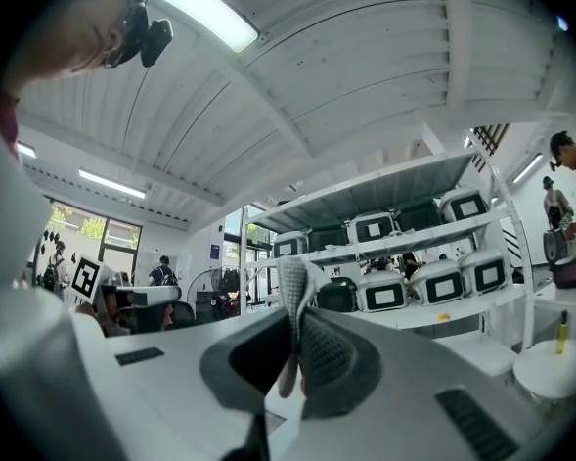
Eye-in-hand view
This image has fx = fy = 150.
Comparing how far the surface at (206, 249) and the surface at (309, 321) are from the camera, the farther is the surface at (206, 249).
Comparing the grey cloth located at (291, 283) with the surface at (337, 117), the nearer to the camera is the grey cloth located at (291, 283).
Of the surface at (301, 212) and the surface at (183, 282), the camera is closer to the surface at (301, 212).
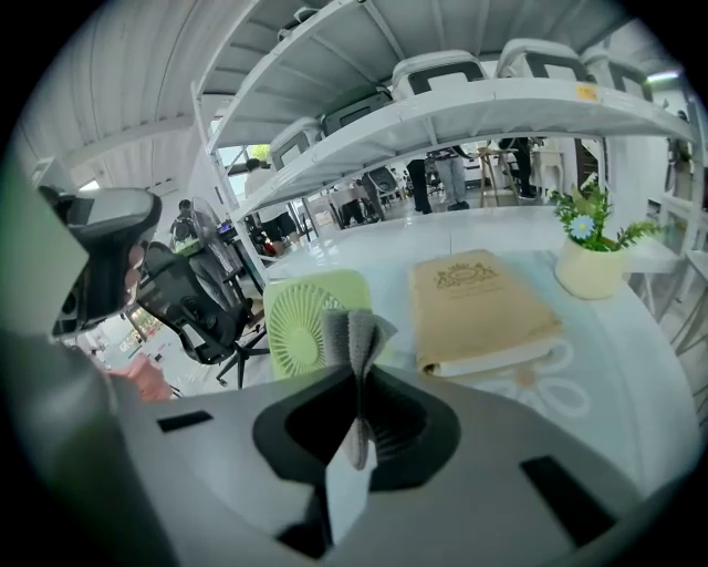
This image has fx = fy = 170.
Comparing how far the tan book located at (475, 306) and the cloth located at (352, 329) are from the camera, the farther is the tan book.
Comparing the surface at (434, 362) with the surface at (302, 379), the nearer to the camera is the surface at (302, 379).
Of the surface at (480, 218) and the surface at (462, 173), the camera is closer to the surface at (480, 218).
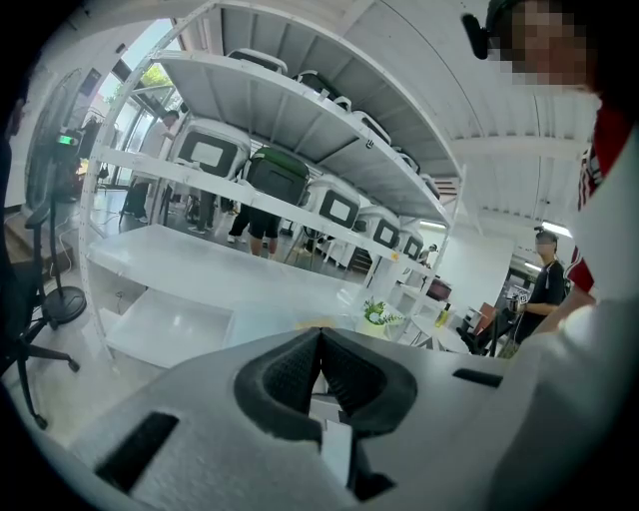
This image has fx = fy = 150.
Comparing how far the surface at (370, 286) and the white shelving located at (300, 130) are from the camera, the farther is the surface at (370, 286).
Comparing the surface at (395, 237) with the surface at (285, 210), the nearer to the camera is the surface at (285, 210).
Of the surface at (394, 201) and the surface at (231, 176), the camera is closer to the surface at (231, 176).
